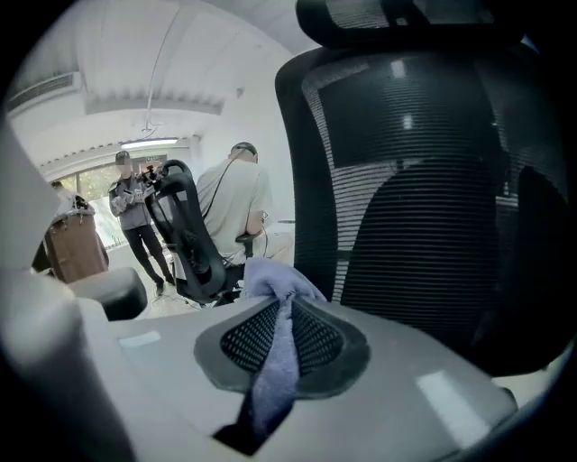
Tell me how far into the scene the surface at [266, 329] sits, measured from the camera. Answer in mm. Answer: 85 millimeters.
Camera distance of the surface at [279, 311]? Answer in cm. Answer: It's roughly 10.1 centimeters from the lens.
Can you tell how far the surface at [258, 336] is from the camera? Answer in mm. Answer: Maybe 75 millimeters.
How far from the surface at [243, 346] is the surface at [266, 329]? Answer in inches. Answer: Roughly 1.0 inches.
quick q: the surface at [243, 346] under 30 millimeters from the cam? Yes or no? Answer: no
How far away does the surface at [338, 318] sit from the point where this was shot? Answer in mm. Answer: Around 67 millimeters.
